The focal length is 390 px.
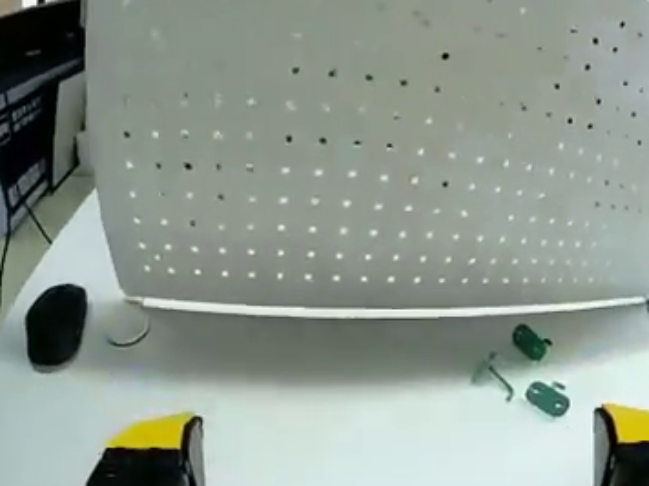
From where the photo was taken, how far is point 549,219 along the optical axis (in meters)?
0.331

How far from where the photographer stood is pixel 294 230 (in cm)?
32.4

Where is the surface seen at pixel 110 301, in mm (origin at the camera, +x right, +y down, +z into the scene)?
(-231, 61, 362)

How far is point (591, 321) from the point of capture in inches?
15.42

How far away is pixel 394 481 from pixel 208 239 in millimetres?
244

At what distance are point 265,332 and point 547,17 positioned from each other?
367 mm

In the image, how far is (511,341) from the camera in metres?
0.366

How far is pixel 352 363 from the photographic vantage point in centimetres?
33.6

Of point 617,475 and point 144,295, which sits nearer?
point 617,475

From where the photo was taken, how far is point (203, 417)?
276 millimetres

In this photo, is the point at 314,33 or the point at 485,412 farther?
the point at 485,412

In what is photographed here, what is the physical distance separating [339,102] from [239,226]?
0.130 m

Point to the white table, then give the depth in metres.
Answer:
(356,459), 0.257 metres

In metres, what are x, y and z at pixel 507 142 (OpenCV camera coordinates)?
(0.148, -0.083, 0.284)

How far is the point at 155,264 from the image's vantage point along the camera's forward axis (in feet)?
1.104

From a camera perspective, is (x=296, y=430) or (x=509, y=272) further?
(x=509, y=272)

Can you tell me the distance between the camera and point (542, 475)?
235mm

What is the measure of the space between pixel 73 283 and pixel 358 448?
1.150 ft
